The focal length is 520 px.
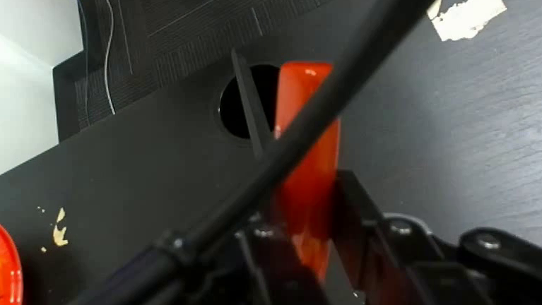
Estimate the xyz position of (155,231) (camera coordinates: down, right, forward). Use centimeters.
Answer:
(7.1, -10.4, 45.8)

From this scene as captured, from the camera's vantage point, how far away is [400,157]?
0.40 meters

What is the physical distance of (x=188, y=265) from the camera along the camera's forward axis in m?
0.11

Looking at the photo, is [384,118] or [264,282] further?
[384,118]

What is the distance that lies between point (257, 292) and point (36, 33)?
1562 mm

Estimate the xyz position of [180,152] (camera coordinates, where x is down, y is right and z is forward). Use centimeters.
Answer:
(0.0, -8.5, 47.6)

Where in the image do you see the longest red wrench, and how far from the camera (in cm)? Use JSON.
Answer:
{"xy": [312, 177], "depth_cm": 16.1}

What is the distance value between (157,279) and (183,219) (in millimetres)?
353

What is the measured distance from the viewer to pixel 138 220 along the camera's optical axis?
47.0 cm

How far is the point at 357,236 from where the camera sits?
0.469 ft

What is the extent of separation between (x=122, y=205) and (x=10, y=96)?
101.2 centimetres

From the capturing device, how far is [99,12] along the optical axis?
1.66m

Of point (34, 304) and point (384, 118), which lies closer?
point (384, 118)

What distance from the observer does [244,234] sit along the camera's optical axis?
0.13 meters

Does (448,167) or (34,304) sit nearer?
(448,167)

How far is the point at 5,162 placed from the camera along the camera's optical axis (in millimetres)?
1240

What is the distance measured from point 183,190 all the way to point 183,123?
66mm

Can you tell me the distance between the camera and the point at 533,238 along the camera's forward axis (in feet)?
1.16
